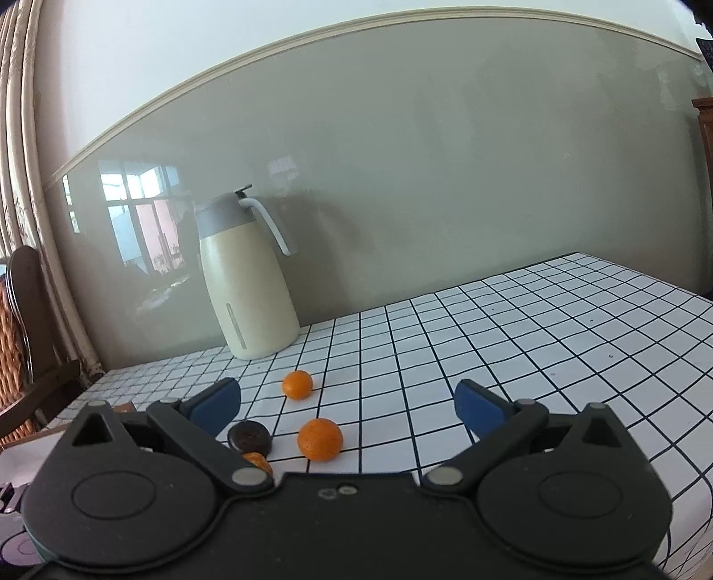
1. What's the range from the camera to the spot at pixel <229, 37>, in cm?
Approx. 51 centimeters.
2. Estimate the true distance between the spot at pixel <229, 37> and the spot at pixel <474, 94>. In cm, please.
Approx. 53 centimeters.
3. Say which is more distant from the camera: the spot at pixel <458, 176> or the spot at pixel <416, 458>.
The spot at pixel <458, 176>.
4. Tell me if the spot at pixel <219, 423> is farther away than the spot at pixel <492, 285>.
No.
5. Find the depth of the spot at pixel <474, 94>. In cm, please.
Approx. 52 centimeters.
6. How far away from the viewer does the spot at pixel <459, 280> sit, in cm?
Approx. 63 centimeters.
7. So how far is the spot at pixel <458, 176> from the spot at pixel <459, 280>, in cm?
Approx. 20 centimeters.
